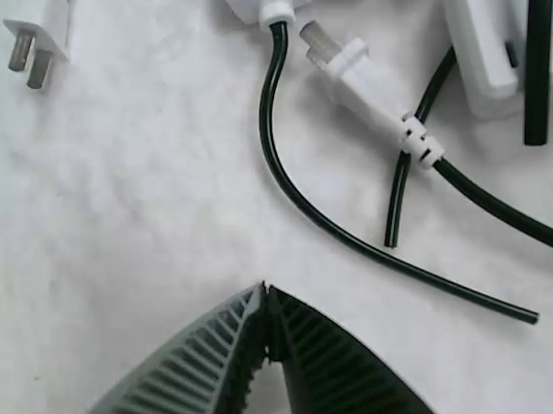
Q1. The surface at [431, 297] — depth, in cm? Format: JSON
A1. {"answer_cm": 12.2}

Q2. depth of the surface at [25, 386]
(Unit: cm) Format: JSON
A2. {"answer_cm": 15.3}

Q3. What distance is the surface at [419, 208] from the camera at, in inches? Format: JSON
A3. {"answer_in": 4.9}

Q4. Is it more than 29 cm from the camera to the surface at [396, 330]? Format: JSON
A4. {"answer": false}

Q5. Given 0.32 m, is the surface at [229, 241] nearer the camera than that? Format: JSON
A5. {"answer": true}

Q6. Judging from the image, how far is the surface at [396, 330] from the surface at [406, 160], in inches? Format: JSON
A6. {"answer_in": 1.8}

